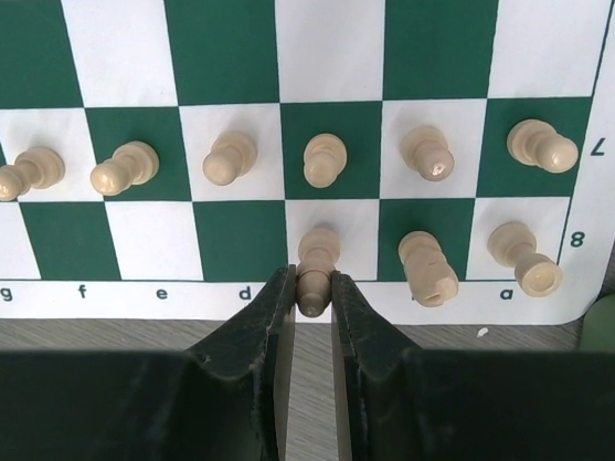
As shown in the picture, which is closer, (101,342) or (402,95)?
(402,95)

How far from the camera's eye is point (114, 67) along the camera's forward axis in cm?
15.6

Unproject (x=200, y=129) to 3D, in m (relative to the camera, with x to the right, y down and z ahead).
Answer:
(-0.040, -0.037, 0.162)

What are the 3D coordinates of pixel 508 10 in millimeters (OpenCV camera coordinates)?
(66, -72, 139)

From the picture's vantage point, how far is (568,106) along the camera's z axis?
0.488ft

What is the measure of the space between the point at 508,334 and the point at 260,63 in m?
0.153

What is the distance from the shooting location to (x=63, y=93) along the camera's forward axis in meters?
0.161

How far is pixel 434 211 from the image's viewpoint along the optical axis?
0.550 ft

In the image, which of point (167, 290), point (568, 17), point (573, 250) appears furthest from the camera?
point (167, 290)

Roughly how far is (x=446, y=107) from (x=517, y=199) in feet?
0.150

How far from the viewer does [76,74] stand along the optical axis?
158 millimetres

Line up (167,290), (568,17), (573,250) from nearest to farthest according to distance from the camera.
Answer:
(568,17) < (573,250) < (167,290)

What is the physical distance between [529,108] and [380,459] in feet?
0.452

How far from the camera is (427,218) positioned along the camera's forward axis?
169 millimetres

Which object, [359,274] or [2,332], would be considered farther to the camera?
[2,332]

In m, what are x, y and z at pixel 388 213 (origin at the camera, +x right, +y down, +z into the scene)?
(0.032, -0.006, 0.170)

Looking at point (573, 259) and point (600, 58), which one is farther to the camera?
point (573, 259)

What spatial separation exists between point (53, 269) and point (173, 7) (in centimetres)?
12.2

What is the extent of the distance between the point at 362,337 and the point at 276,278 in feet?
0.177

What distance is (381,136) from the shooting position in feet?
0.518

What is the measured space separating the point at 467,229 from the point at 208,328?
12.2 cm

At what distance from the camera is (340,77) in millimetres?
151

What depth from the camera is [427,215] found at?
0.168 meters
